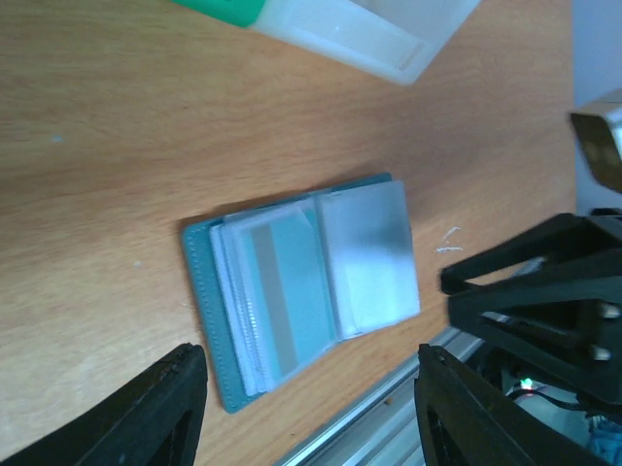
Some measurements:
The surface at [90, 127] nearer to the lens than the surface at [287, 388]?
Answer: Yes
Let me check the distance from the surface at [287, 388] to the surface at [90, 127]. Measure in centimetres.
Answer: Around 17.6 cm
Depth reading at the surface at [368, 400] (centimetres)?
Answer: Around 28.6 cm
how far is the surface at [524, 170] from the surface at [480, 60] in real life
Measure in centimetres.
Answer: Around 15.0 cm
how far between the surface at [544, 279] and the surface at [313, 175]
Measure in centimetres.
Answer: Around 13.5 cm
